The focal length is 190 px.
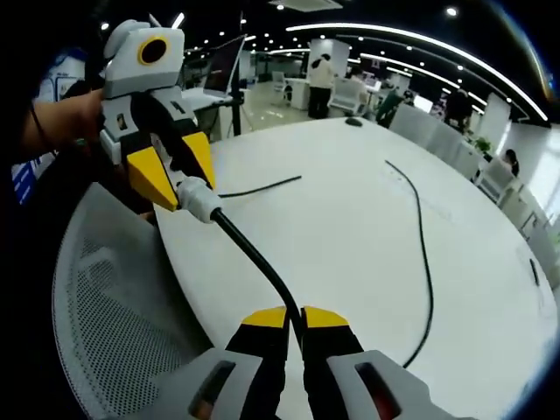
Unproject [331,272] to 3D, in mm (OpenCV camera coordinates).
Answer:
(66, 84, 271)

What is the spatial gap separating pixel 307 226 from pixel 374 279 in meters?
0.151

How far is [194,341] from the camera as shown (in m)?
0.186

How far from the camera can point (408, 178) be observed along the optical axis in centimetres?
49.8

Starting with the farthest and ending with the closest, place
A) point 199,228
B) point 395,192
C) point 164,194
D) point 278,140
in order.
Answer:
point 278,140 → point 395,192 → point 199,228 → point 164,194

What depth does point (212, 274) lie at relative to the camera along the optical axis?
0.254 metres

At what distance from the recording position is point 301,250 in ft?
0.976

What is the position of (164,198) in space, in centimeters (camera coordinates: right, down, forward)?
(-7.6, -1.2, 9.6)

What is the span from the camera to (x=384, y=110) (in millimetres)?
2112

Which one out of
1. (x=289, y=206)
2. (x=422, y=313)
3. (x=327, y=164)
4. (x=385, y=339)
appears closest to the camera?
(x=385, y=339)

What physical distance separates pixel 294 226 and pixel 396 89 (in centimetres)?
583.5

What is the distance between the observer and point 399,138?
0.841 meters

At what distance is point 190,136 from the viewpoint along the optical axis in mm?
122

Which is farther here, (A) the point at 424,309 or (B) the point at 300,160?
(B) the point at 300,160

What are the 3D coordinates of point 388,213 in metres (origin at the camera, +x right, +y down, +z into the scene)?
(0.226, -0.009, 0.376)

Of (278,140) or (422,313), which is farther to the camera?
(278,140)

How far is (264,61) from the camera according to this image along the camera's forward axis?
167.10 inches

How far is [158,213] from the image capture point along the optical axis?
0.329 metres

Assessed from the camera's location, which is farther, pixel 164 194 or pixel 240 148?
pixel 240 148

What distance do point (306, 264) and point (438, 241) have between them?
32.6 centimetres

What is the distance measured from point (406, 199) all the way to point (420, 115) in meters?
0.856

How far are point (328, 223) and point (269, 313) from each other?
0.891 ft

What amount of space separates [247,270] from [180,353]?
160 millimetres
